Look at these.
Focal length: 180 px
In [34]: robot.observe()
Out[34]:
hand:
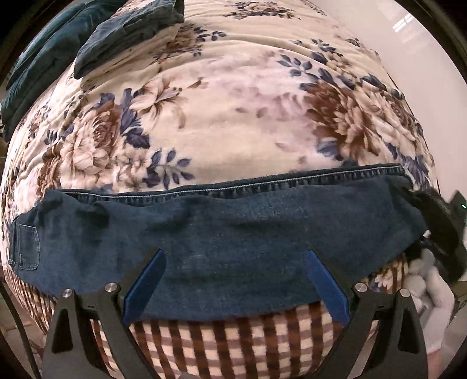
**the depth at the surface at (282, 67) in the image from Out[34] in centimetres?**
25.6 cm.

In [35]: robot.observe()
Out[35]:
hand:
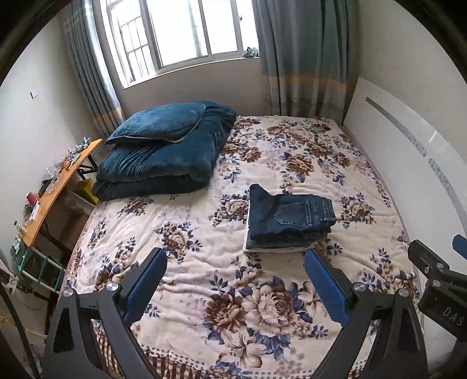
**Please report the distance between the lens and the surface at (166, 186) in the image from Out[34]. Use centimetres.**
22.7 cm.

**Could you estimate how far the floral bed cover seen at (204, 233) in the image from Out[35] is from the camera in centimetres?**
68.6 cm.

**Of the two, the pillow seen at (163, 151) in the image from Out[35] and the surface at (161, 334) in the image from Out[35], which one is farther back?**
The pillow seen at (163, 151) in the image from Out[35].

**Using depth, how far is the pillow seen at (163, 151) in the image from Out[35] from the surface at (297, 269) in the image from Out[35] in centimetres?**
76.5 cm.

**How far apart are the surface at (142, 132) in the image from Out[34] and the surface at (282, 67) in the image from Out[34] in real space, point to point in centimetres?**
26.4 cm.

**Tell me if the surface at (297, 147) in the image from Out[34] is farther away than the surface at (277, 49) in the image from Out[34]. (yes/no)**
No.

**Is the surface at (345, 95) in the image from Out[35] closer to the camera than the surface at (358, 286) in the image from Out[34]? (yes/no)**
No.

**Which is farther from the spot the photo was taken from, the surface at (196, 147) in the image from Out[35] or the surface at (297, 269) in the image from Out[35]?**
The surface at (196, 147) in the image from Out[35].

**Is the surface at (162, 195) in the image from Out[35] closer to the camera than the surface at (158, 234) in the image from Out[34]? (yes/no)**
No.

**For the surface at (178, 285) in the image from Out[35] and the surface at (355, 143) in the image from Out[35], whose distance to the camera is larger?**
The surface at (355, 143) in the image from Out[35].

